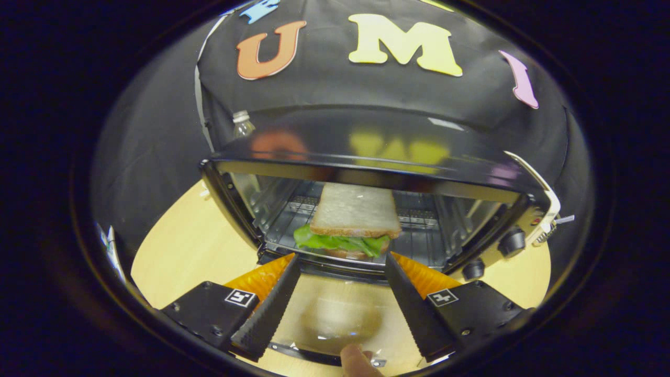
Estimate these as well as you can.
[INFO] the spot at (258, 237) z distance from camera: 20 centimeters.
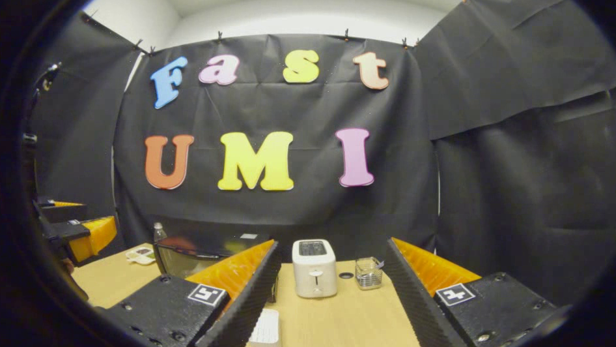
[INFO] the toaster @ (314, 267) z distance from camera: 56 centimeters.
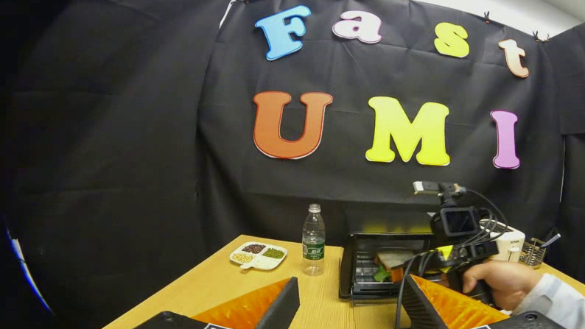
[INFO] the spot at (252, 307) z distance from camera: 10 centimeters.
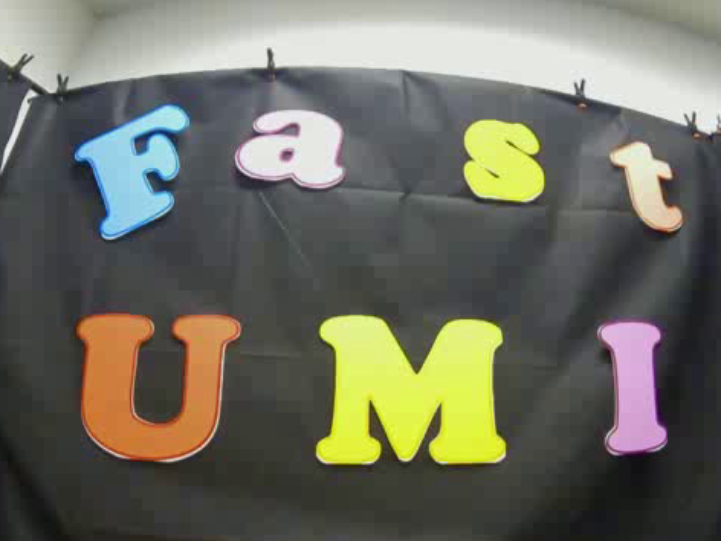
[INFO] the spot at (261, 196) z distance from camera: 93 centimeters.
